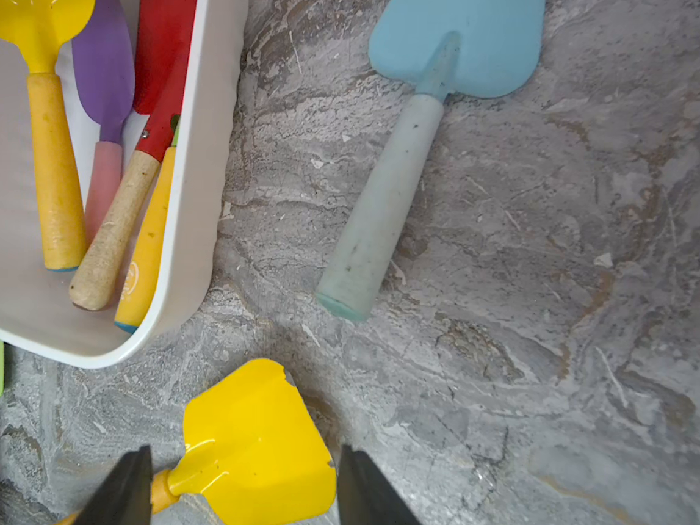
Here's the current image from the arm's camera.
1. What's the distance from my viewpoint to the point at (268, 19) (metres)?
The point at (268, 19) sits about 0.235 m away.
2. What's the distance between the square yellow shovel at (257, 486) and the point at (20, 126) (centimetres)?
Approximately 25.2 cm.
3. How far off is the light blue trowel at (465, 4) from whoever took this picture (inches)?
I'd estimate 8.3 in.
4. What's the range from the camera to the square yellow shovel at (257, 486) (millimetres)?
Close to 220 mm.
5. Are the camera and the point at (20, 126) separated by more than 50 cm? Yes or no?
No
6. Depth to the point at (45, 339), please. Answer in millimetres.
About 187 mm from the camera.
